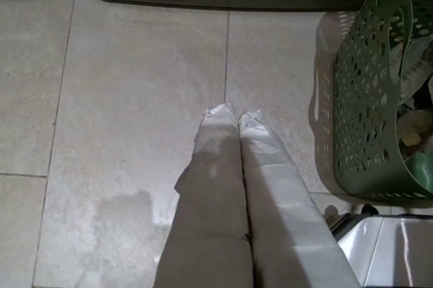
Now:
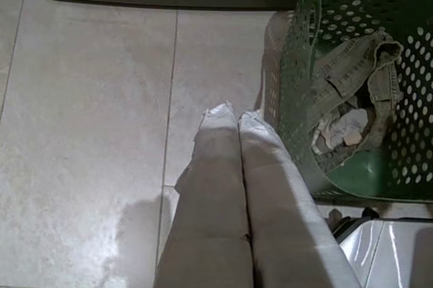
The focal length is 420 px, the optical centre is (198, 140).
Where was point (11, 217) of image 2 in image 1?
[70, 219]
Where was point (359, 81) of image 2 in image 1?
[418, 82]
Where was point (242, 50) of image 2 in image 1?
[294, 51]
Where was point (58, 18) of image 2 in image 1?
[110, 20]
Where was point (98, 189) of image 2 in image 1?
[156, 191]
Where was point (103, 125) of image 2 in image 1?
[158, 127]
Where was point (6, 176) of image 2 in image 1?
[64, 178]
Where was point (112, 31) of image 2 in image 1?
[164, 33]
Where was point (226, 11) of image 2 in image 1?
[276, 12]
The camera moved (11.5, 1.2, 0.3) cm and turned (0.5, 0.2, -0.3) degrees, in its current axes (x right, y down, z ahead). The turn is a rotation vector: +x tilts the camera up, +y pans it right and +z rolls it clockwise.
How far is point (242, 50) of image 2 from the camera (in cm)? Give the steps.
Same point in image 1: (294, 51)
Lens distortion: small
With the camera's turn undone = (294, 51) rotated by (-0.5, -0.2, 0.3) degrees = (293, 55)
Shift in x = 293 - 242 = 51 px
Pixels from centre = 293 - 198 = 95 px
Depth = (focal length × move right - pixels from centre × move ahead) / shift = (420 × 11.5 - 95 × 0.3) / 51 = (4830 - 28.5) / 51 = 4801.5 / 51 = 94.1 cm
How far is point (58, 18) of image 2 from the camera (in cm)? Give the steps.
Same point in image 1: (110, 20)
Lens distortion: small
With the camera's turn undone = (110, 20) rotated by (-0.5, -0.2, 0.3) degrees = (109, 23)
Shift in x = 109 - 58 = 51 px
Pixels from centre = 109 - 198 = -89 px
Depth = (focal length × move right - pixels from centre × move ahead) / shift = (420 × 11.5 - (-89) × 0.3) / 51 = (4830 - (-26.7)) / 51 = 4856.7 / 51 = 95.2 cm
